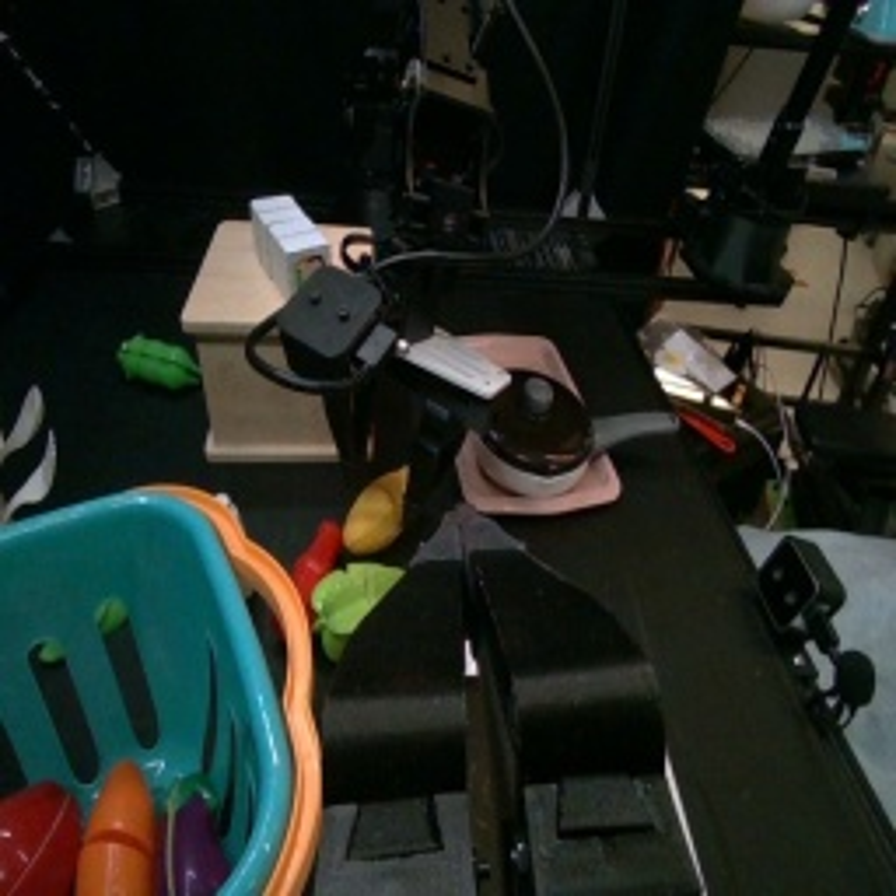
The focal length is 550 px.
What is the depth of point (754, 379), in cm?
102.4
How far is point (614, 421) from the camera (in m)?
0.509
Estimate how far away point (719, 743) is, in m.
0.363
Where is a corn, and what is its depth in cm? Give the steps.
Position in the image: (376, 519)
Edges: (353, 507), (405, 513)
Size in pixels = √((405 - 353)² + (513 - 507)²) = 52 px
Real size ≈ 4.0 cm
Depth = focal length · real size / size in pixels = 550 · 4.0 / 52 = 42.3 cm
